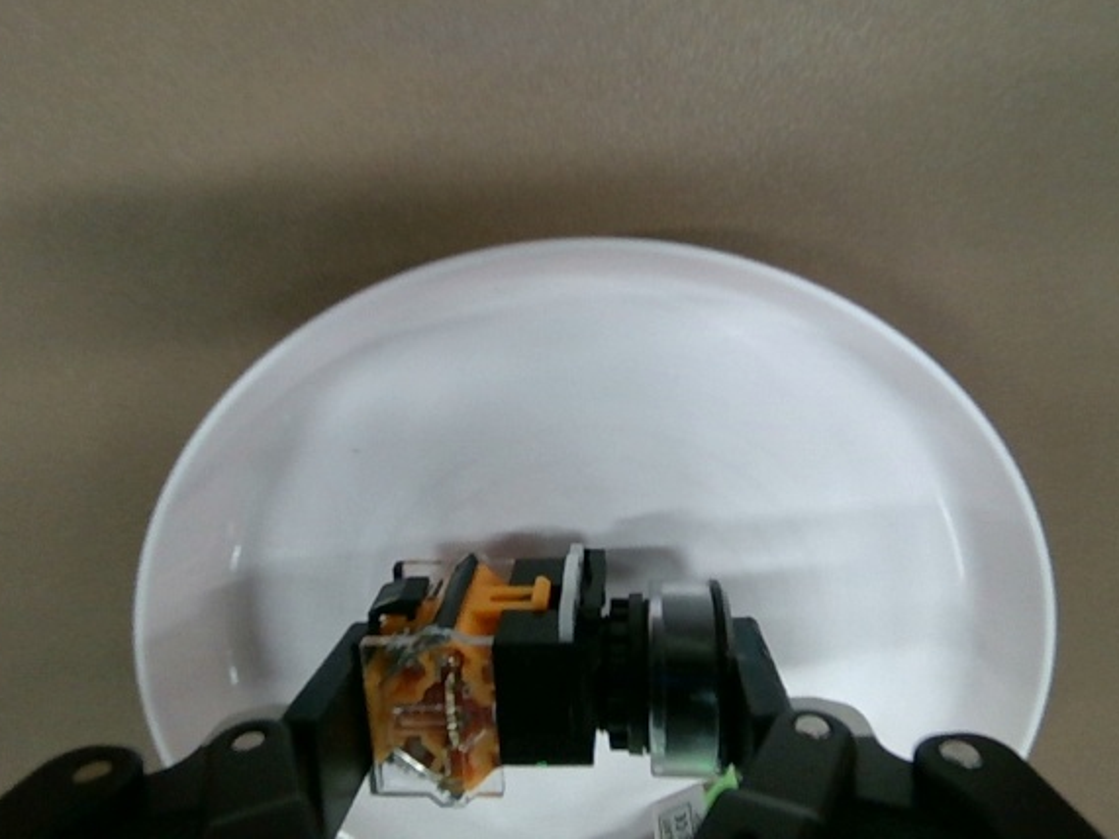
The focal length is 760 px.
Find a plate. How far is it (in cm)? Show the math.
Position in the image: (682, 408)
Edge pixels: (160, 503), (1028, 493)
Span in pixels = sqrt((1028 - 160)^2 + (503 - 493)^2) = 868 px
Real span: about 15.7 cm
Distance = focal length * real span / span in pixels = 760 * 15.7 / 868 = 13.7 cm
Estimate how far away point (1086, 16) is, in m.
0.13
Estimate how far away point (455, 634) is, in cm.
12.9
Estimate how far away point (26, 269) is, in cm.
14.0
